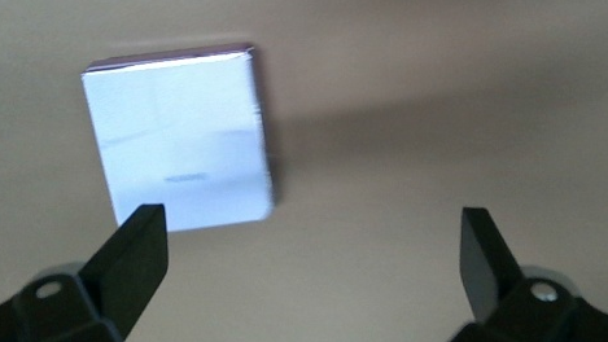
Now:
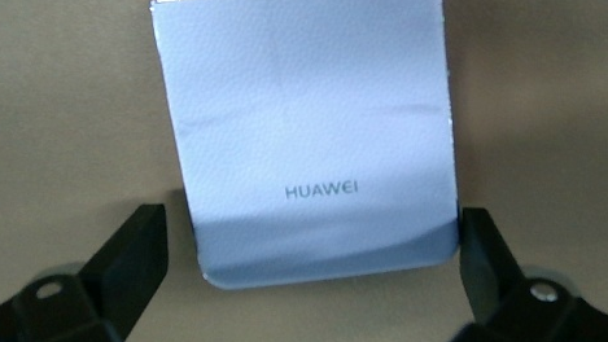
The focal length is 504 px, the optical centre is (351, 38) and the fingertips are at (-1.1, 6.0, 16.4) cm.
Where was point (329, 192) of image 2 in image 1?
[190, 179]
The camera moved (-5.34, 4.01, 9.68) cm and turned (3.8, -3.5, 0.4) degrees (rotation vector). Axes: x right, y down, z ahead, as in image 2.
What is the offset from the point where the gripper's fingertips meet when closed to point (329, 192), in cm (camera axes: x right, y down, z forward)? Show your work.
In image 1: (190, 179)
Lens distortion: small
With the camera's turn undone = (190, 179) rotated by (-3.8, 3.5, -0.4) degrees = (221, 214)
Shift in x = 221 - 329 = -108 px
Pixels from centre = 221 - 351 = -130 px
Depth = (focal length × move right - pixels from centre × move ahead) / shift = (504 × (-5.34) - (-130) × 9.68) / (-108) = (-2691.36 - (-1258.4)) / (-108) = -1432.96 / (-108) = 13.3 cm
Right of the camera = (x - centre x) × depth / focal length = (329 - 351) × 13.3 / 504 = -0.6 cm
Down from the camera = (y - centre y) × depth / focal length = (192 - 38) × 13.3 / 504 = 4.1 cm
From the fingertips = (right, down, depth) - fingertips = (-0.6, 4.1, 13.3) - (-1.1, 6.0, 16.4) = (0.5, -1.9, -3.1) cm
Would closing now pinch that exact spot? no
